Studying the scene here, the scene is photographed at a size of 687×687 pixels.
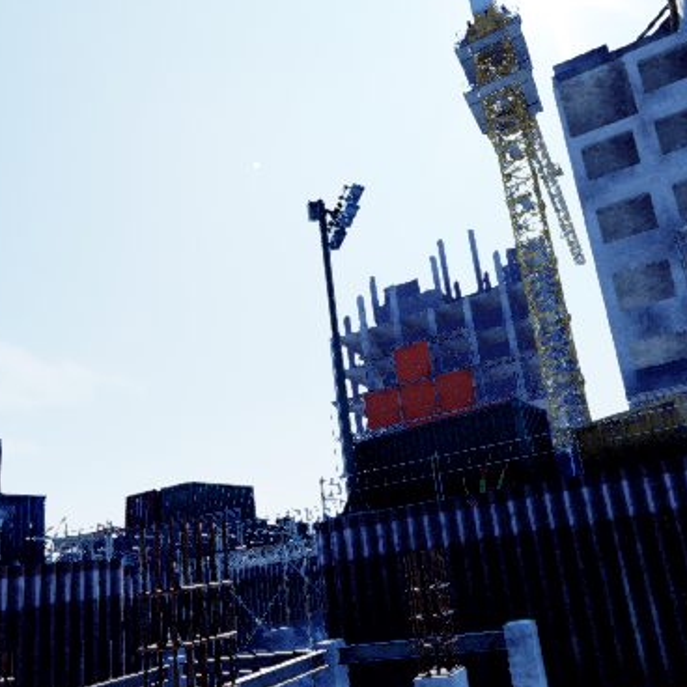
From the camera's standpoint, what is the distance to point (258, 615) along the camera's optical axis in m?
32.4

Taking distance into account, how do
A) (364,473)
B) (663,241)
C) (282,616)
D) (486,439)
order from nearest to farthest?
(486,439)
(364,473)
(663,241)
(282,616)

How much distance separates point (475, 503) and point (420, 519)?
1.74 m

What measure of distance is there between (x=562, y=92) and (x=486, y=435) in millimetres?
27550

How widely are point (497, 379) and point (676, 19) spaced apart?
3552 cm

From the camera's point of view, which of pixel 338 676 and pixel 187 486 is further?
pixel 187 486

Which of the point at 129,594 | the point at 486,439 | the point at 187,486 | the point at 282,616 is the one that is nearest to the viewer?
the point at 486,439

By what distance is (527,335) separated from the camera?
61.3 metres

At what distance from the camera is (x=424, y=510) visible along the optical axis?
16471mm

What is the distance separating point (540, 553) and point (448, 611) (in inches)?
279

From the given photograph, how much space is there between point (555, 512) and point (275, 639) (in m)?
11.5

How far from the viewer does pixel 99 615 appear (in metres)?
20.3

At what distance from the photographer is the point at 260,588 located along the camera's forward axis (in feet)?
109

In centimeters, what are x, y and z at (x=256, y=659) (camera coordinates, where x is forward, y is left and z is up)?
(1546, 222, -844)

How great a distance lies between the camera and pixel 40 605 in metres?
18.8

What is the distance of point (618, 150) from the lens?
35.2 meters

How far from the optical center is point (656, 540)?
523 inches

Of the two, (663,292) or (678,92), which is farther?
(663,292)

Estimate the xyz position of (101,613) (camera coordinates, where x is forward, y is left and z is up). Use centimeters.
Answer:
(2040, 793, -915)

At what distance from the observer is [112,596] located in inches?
827

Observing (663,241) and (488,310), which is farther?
(488,310)

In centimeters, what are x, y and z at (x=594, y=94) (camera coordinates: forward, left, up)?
(3656, -1561, 1507)

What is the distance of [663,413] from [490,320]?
4958cm
